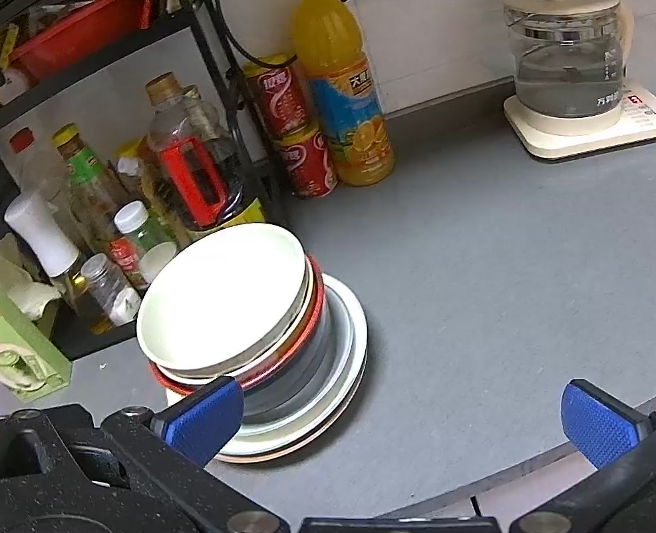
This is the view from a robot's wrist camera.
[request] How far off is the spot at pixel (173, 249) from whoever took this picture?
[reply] The depth is 57.8 cm.
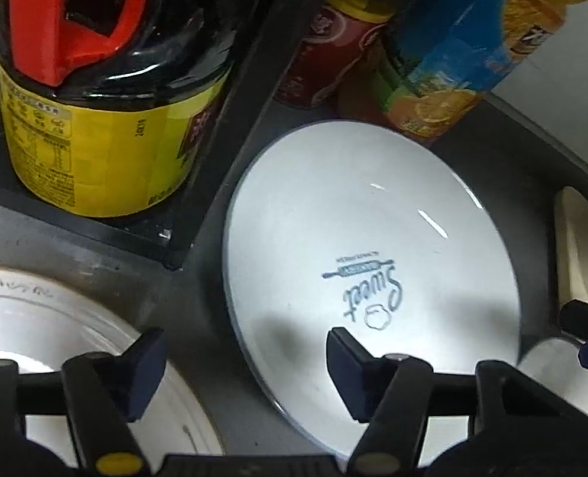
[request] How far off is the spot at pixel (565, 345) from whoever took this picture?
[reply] The depth is 29.0 cm.
